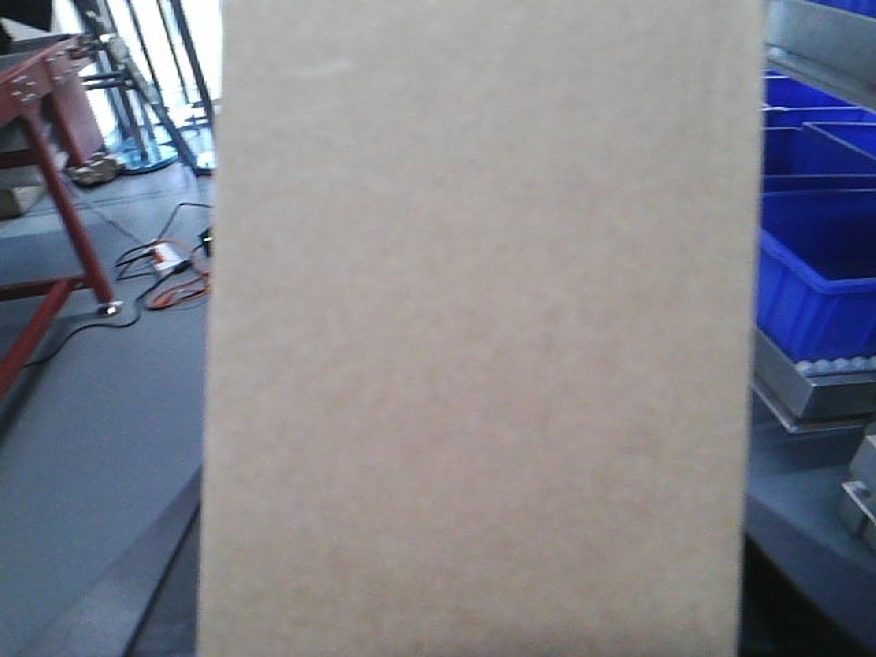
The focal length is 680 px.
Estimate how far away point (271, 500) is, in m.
0.073
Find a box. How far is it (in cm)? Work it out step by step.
Pixel: (481, 342)
Edge pixels: (210, 318), (750, 338)
Span in pixels = sqrt((750 - 210)^2 + (338 - 318)^2) = 540 px
Physical span ≈ 5.7 cm
Depth = focal length * physical span / span in pixels = 680 * 5.7 / 540 = 7.2 cm
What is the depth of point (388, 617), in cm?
7.2
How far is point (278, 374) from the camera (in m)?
0.072
